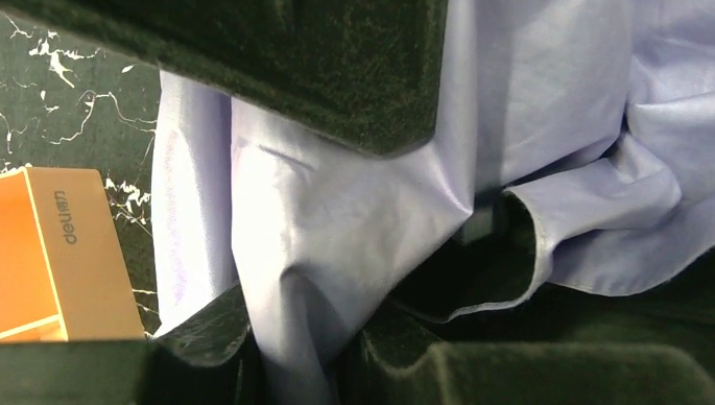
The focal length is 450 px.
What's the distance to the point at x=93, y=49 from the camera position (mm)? ~260 millimeters.
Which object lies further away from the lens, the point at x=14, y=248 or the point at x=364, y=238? The point at x=14, y=248.
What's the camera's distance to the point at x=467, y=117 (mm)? ~90 millimeters.
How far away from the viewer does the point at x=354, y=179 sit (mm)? ~79 millimeters.
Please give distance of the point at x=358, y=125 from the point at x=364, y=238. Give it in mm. ~21 millimeters.
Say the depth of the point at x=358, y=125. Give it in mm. ~71 millimeters.
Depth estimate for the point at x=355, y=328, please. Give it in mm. ~85 millimeters.
